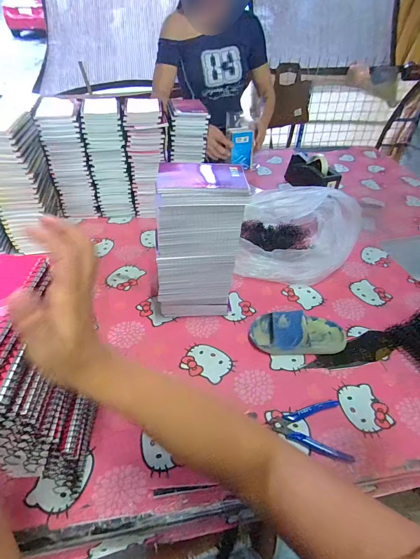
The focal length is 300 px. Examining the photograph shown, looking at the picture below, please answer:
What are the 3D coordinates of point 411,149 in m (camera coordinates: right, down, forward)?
(1.483, -0.957, 2.240)

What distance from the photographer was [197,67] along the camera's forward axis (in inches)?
46.20

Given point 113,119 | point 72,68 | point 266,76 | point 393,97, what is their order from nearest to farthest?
point 113,119, point 266,76, point 72,68, point 393,97

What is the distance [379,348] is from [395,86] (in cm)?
212.0

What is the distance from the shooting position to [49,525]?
36.7 cm

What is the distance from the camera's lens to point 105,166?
2.580 feet

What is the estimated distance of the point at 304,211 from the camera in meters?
0.79

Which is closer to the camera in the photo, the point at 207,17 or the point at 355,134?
the point at 207,17

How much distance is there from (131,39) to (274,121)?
895 millimetres

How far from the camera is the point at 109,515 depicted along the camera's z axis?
1.241 ft

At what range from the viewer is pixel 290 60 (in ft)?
5.61

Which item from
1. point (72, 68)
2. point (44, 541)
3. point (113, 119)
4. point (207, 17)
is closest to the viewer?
point (44, 541)

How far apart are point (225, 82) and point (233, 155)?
1.144 feet

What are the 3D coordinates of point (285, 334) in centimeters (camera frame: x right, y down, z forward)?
(13.8, 10.1, 55.6)

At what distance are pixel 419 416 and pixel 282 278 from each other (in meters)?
0.35

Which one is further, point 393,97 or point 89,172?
point 393,97

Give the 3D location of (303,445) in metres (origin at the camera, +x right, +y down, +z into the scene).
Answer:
(0.137, 0.243, 0.446)

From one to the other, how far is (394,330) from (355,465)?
306mm

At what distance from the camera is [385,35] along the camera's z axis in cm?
196.1

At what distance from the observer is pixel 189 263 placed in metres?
0.52

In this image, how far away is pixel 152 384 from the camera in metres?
0.30

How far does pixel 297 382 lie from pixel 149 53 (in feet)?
5.96

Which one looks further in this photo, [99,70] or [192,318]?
[99,70]
